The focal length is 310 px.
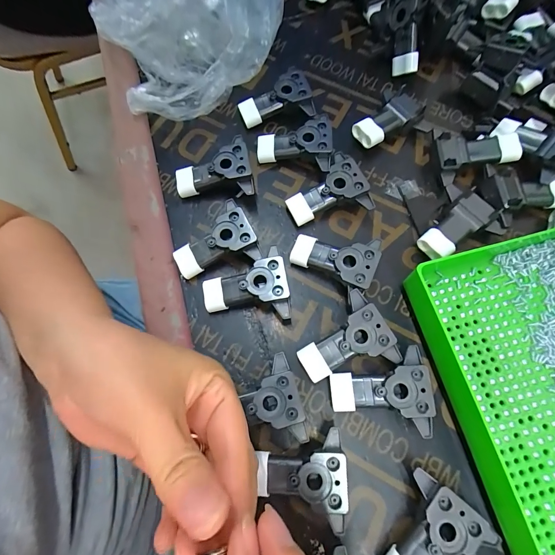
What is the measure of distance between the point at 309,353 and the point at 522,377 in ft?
0.494

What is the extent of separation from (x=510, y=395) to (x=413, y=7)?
33.2 centimetres

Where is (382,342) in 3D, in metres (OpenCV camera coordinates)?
(0.072, 0.045, 0.215)

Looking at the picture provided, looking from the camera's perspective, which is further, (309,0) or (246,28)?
(309,0)

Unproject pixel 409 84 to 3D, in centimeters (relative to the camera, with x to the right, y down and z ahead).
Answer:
(13.8, -20.1, 32.5)

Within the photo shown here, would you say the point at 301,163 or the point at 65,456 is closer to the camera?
the point at 65,456

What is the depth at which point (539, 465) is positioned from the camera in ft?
0.672

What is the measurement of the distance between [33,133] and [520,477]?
1713mm

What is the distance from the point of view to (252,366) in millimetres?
235

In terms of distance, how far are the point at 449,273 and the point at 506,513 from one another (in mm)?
158

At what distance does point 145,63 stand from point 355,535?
0.418 meters

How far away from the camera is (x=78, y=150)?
46.30 inches

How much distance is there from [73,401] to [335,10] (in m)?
0.458

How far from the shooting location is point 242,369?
23.4cm

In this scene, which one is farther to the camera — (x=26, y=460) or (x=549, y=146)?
(x=549, y=146)

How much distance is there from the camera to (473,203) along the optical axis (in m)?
0.252

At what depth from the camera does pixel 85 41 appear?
0.711m

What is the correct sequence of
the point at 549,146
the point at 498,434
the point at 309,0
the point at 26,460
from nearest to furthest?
the point at 26,460, the point at 498,434, the point at 549,146, the point at 309,0

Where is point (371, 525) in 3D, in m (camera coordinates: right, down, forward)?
(0.062, 0.164, 0.206)

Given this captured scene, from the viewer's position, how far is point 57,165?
4.326 ft

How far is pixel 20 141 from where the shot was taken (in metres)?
1.287

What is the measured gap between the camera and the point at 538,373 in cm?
22.1

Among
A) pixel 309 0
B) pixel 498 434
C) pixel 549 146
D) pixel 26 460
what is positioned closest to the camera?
pixel 26 460
